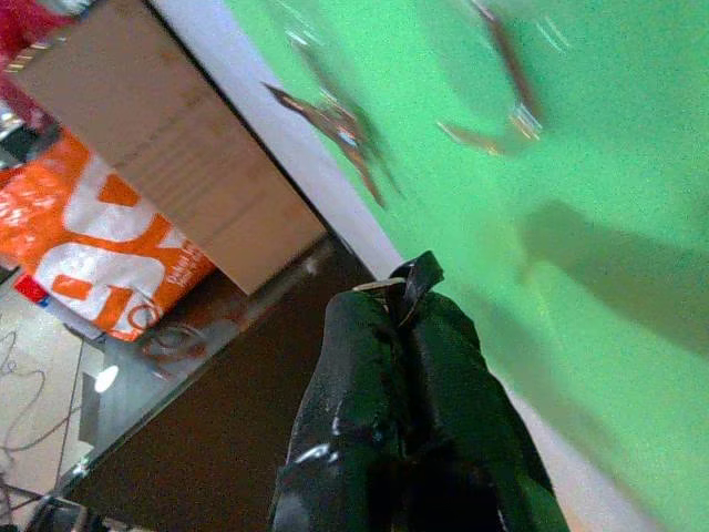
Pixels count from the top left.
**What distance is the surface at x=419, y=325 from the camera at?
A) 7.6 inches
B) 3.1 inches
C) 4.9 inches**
B) 3.1 inches

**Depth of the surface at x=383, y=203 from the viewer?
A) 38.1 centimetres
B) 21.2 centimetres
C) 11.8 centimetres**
B) 21.2 centimetres

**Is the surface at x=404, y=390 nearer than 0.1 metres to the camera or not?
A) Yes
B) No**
A) Yes

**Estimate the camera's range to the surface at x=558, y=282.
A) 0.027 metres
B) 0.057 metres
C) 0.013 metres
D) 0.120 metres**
D) 0.120 metres

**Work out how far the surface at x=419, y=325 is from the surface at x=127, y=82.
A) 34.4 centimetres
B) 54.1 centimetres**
B) 54.1 centimetres

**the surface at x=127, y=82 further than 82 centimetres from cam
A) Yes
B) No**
B) No

